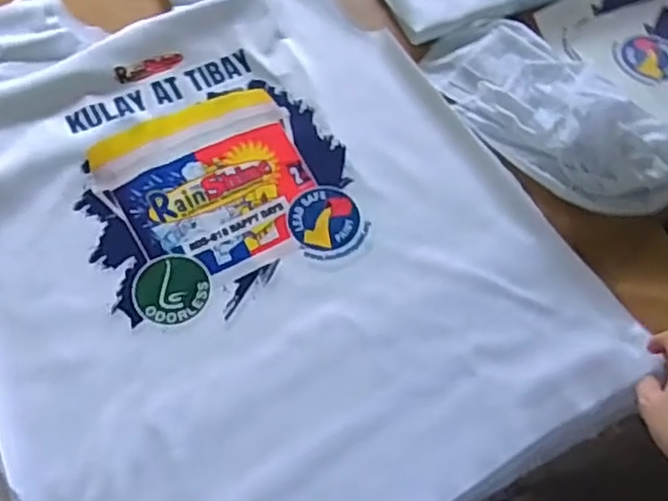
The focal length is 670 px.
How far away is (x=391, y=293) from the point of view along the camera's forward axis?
64.7 centimetres

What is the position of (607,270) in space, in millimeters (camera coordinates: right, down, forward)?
(278, 20, 672)

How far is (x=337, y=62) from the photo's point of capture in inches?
30.55

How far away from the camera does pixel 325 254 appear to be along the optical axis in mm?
671

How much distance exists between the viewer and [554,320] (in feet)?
2.108

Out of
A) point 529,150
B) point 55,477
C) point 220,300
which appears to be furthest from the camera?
point 529,150

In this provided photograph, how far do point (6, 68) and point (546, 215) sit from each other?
0.609m

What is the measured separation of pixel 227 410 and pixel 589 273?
1.206 feet

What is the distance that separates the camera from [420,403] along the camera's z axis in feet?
1.969

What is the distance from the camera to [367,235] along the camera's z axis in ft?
2.241

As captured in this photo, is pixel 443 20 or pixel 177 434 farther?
pixel 443 20

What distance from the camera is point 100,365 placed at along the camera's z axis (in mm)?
616

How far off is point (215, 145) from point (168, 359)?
9.26 inches

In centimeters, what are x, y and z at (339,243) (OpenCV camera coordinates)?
(0.6, -0.8, 67.9)

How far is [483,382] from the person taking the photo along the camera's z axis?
615 mm

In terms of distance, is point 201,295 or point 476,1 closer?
point 201,295

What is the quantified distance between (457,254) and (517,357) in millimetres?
116

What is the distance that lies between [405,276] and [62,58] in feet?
1.495

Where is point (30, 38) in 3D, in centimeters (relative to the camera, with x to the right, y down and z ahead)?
(-35.0, -24.5, 76.9)

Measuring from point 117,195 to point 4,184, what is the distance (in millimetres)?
108

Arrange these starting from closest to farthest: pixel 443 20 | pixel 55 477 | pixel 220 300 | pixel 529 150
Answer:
pixel 55 477 → pixel 220 300 → pixel 529 150 → pixel 443 20

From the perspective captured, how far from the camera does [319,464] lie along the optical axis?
575 mm

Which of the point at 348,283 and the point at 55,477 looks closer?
the point at 55,477
